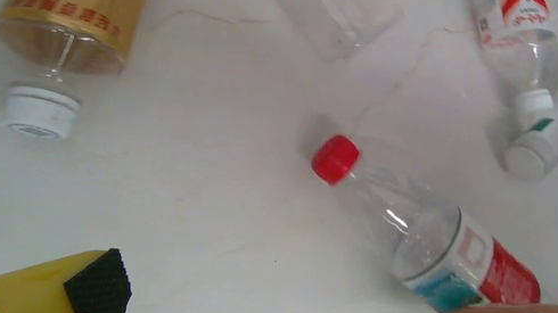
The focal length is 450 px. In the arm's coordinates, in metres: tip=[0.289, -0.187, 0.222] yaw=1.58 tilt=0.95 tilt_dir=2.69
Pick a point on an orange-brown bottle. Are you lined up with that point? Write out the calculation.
Orange-brown bottle: pixel (66, 21)
Where the gripper would land if lowered vertically: (157, 274)
Offset right in the picture ≈ -0.069 m
Offset up in the picture ≈ 0.114 m
Picture right, in the arm's axes = (cos(yaw), sin(yaw)) = (cos(1.58), sin(1.58)) = (-0.009, 1.000)
Picture up, in the arm's axes = (-sin(yaw), cos(yaw)) = (-1.000, -0.009)
Move = offset right × picture right + offset up × picture up = -0.069 × (-0.009, 1.000) + 0.114 × (-1.000, -0.009) = (-0.113, -0.070) m
Goal = tip + move = (0.289, -0.187) + (-0.113, -0.070) = (0.176, -0.257) m
Distance to move = √((-0.113)² + (-0.070)²) = 0.133 m
Lined up (within 0.02 m)? 0.133 ≥ 0.02, so no
